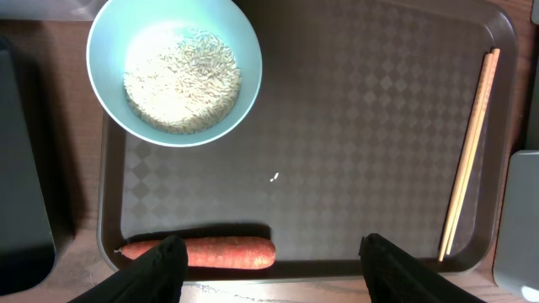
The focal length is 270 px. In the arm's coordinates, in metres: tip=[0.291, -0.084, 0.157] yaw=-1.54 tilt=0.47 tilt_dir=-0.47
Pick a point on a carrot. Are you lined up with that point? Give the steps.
Carrot: at (240, 252)
Going straight down, the gripper lands at: (228, 180)
Offset right in the image ≈ 0.009 m
Offset up in the image ≈ -0.060 m
Image right, in the arm's axes = (cos(yaw), sin(yaw)) = (cos(-1.54), sin(-1.54)) = (0.031, -1.000)
Image up, in the arm's axes = (-sin(yaw), cos(yaw)) = (1.000, 0.031)
Move = offset right * image right + offset up * image up = 0.009 * (0.031, -1.000) + (-0.060) * (1.000, 0.031) = (-0.060, -0.011) m
Target = tip + move = (0.291, -0.084) + (-0.060, -0.011) = (0.231, -0.095) m
Distance to move = sqrt((-0.060)^2 + (-0.011)^2) = 0.061 m
Lined up (within 0.02 m)? 0.061 >= 0.02, so no
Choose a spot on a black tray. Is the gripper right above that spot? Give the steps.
Black tray: at (354, 124)
Going straight down, the gripper lands at: (228, 180)
Offset right in the image ≈ 0.128 m
Offset up in the image ≈ 0.054 m
Image right, in the arm's axes = (cos(yaw), sin(yaw)) = (cos(-1.54), sin(-1.54)) = (0.031, -1.000)
Image up, in the arm's axes = (-sin(yaw), cos(yaw)) = (1.000, 0.031)
Move = offset right * image right + offset up * image up = 0.128 * (0.031, -1.000) + 0.054 * (1.000, 0.031) = (0.058, -0.126) m
Target = tip + move = (0.291, -0.084) + (0.058, -0.126) = (0.349, -0.210) m
Distance to move = sqrt(0.058^2 + (-0.126)^2) = 0.139 m
Lined up (within 0.02 m)? 0.139 >= 0.02, so no
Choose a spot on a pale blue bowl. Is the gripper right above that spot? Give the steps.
Pale blue bowl: at (126, 16)
Going straight down, the gripper lands at: (228, 180)
Offset right in the image ≈ -0.077 m
Offset up in the image ≈ 0.126 m
Image right, in the arm's axes = (cos(yaw), sin(yaw)) = (cos(-1.54), sin(-1.54)) = (0.031, -1.000)
Image up, in the arm's axes = (-sin(yaw), cos(yaw)) = (1.000, 0.031)
Move = offset right * image right + offset up * image up = -0.077 * (0.031, -1.000) + 0.126 * (1.000, 0.031) = (0.124, 0.081) m
Target = tip + move = (0.291, -0.084) + (0.124, 0.081) = (0.415, -0.003) m
Distance to move = sqrt(0.124^2 + 0.081^2) = 0.148 m
Lined up (within 0.02 m)? 0.148 >= 0.02, so no
